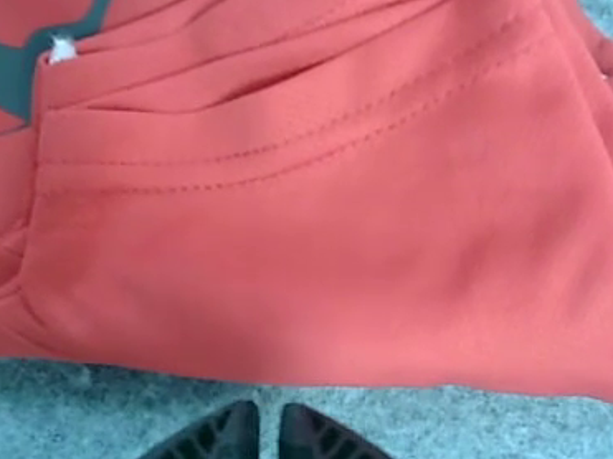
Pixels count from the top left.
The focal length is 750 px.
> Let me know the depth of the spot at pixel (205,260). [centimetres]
14.0 centimetres from the camera.
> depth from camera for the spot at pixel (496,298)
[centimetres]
About 14.2 centimetres from the camera.
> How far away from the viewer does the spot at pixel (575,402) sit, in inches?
Maybe 6.3 inches.
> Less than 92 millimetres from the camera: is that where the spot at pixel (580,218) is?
no
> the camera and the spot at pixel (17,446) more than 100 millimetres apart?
yes
